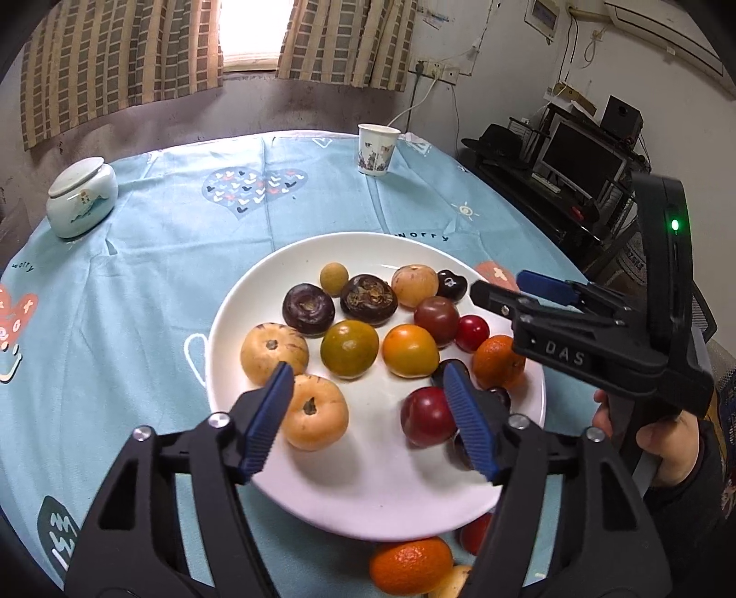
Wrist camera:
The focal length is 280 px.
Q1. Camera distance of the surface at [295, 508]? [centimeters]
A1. About 10.8cm.

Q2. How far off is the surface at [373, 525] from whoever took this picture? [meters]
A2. About 0.112m.

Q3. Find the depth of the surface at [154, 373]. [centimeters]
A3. About 16.6cm.

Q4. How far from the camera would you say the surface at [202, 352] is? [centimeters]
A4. The camera is 18.9cm from the surface at [202, 352].

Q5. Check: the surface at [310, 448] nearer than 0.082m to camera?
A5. No.

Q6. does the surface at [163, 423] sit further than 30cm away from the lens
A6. No.

